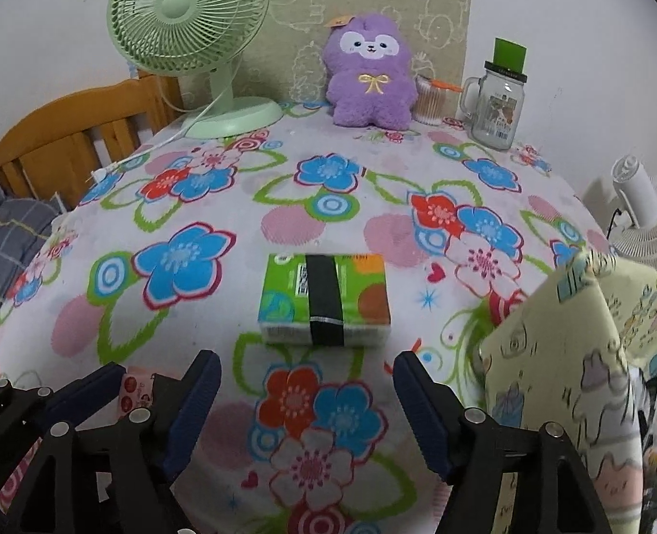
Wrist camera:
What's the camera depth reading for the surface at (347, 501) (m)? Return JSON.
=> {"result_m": 0.109}
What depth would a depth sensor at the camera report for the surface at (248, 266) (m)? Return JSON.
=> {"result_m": 0.211}
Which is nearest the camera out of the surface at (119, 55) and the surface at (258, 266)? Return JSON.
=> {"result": "surface at (258, 266)"}
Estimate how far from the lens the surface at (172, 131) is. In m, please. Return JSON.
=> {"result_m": 0.420}
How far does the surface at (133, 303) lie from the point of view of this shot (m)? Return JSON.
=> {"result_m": 0.182}
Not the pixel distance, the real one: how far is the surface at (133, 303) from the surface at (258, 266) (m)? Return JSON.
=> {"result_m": 0.099}
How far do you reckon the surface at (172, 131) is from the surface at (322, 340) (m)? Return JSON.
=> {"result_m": 0.457}
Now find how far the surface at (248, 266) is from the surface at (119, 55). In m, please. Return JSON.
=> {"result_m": 0.632}
